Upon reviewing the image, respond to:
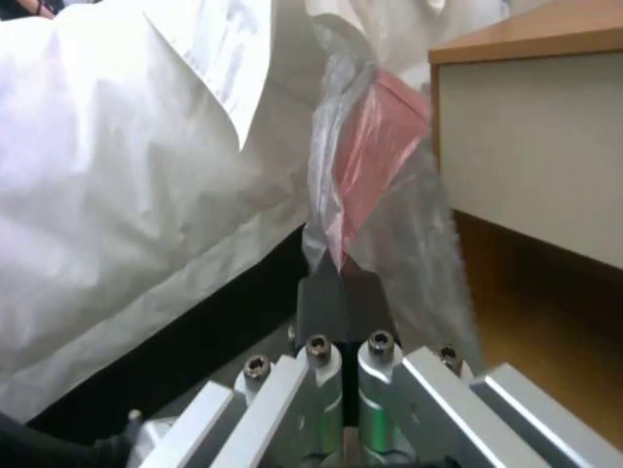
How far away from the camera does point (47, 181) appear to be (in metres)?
0.257

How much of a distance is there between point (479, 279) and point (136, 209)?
55.5cm

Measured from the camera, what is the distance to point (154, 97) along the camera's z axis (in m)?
0.290

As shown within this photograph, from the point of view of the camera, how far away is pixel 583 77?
0.279 meters

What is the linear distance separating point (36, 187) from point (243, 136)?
17.5cm

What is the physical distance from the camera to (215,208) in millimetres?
332

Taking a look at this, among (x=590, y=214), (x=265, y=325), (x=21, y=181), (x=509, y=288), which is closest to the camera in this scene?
(x=21, y=181)

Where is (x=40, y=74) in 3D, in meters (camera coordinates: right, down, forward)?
(-0.227, -0.101, 0.261)

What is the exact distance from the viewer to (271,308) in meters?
0.472

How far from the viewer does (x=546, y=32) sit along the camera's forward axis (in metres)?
0.299

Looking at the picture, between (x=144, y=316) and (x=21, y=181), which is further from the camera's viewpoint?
(x=144, y=316)

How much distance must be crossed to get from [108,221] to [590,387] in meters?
0.644

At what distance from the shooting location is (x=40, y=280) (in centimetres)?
26.1

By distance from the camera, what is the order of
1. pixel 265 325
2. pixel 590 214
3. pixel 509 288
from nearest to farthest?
pixel 590 214 < pixel 265 325 < pixel 509 288

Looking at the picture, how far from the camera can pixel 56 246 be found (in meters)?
0.263

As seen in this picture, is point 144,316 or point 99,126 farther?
point 144,316

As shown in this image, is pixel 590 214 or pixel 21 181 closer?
pixel 21 181

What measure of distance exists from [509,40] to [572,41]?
0.057 metres

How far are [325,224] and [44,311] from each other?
0.891 ft

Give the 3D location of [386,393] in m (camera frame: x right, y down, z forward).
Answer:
(0.021, 0.034, 0.090)

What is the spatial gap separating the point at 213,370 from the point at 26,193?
27.0 centimetres

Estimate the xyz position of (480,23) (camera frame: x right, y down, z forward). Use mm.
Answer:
(299, -285, 560)

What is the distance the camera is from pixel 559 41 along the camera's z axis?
27.6 cm
